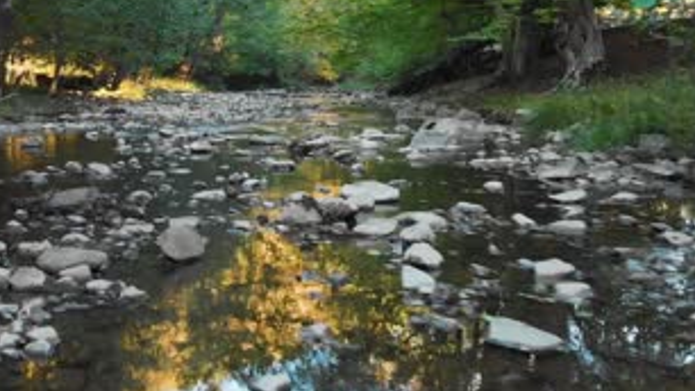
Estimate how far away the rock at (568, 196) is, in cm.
724.2
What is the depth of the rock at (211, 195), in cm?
766.0
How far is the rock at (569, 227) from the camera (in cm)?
604.7
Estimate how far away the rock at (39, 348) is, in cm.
364.8
